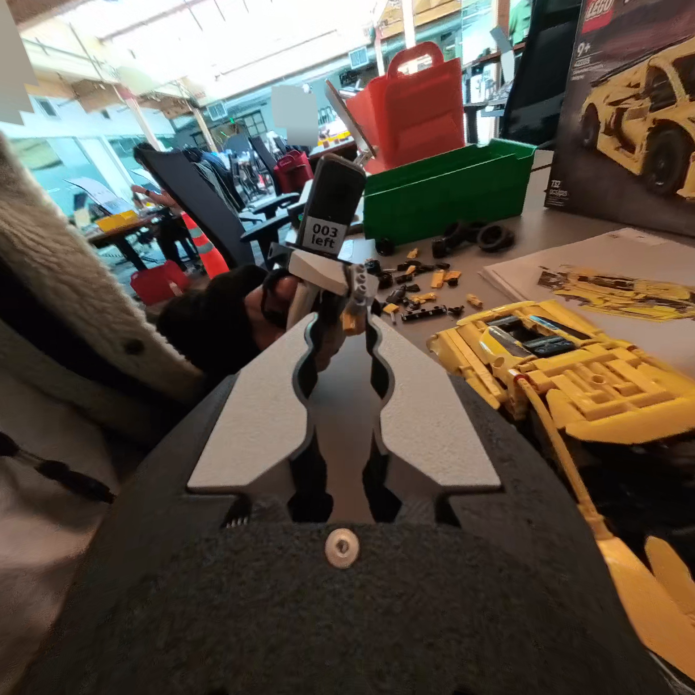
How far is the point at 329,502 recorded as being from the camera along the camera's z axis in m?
0.21

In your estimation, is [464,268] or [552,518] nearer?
[552,518]

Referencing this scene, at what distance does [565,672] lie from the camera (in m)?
0.04

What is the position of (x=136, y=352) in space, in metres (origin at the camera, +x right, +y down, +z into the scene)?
(-0.171, 0.004, 0.236)

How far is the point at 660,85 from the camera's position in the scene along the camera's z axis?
0.32 metres

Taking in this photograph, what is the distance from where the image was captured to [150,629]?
0.135 ft

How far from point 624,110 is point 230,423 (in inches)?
22.29

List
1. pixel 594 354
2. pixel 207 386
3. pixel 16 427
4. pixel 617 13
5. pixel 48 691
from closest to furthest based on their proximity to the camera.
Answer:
pixel 48 691 < pixel 594 354 < pixel 16 427 < pixel 207 386 < pixel 617 13

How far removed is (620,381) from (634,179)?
39.1 cm

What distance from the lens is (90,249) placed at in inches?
8.21

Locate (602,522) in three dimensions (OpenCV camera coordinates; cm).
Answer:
(11.1, 7.6, 12.7)

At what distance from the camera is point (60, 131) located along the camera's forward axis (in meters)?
4.74

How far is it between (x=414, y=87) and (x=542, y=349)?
1.01 m

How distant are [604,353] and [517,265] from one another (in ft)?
0.81

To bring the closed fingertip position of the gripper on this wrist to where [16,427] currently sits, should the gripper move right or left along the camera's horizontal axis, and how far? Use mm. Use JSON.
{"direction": "left", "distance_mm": 227}

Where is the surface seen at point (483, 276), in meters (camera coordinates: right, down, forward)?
(0.186, -0.097, 0.398)

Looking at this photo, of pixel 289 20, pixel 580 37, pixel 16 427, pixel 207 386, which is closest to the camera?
pixel 16 427

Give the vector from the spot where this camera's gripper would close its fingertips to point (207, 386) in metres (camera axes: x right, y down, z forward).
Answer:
(-0.147, 0.056, 0.157)

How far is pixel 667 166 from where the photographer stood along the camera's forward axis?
339 millimetres

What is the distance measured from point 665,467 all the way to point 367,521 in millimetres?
163

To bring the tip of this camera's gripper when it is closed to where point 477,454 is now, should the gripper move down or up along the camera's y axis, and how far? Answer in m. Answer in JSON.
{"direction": "down", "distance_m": 0.041}

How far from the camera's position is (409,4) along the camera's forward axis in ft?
15.33

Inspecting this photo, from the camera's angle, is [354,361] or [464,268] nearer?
[354,361]

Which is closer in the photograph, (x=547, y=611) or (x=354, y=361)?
(x=547, y=611)

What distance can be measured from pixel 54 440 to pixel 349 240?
0.60 meters

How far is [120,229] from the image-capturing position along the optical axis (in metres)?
2.79

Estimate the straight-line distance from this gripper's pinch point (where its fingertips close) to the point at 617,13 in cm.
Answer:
52.7
